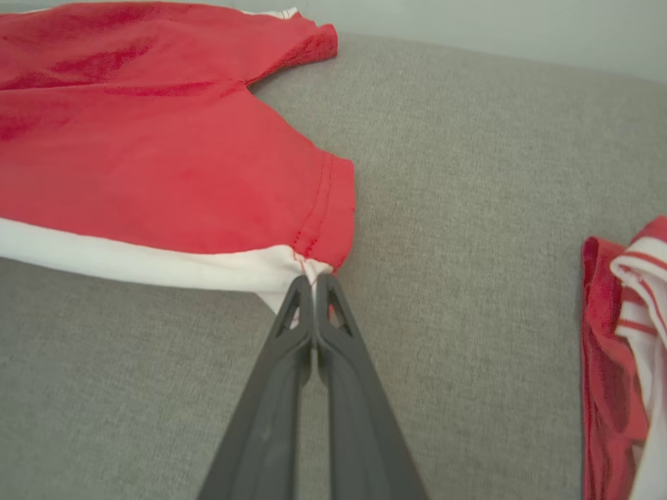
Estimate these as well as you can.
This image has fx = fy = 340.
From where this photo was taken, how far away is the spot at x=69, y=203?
20.1cm.

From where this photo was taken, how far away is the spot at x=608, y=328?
16.5cm.

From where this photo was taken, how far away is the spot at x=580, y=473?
14.8cm.

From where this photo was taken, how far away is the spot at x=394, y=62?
29.1cm.

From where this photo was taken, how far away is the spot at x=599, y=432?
15.0cm.

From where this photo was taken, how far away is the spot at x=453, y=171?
22.7cm.

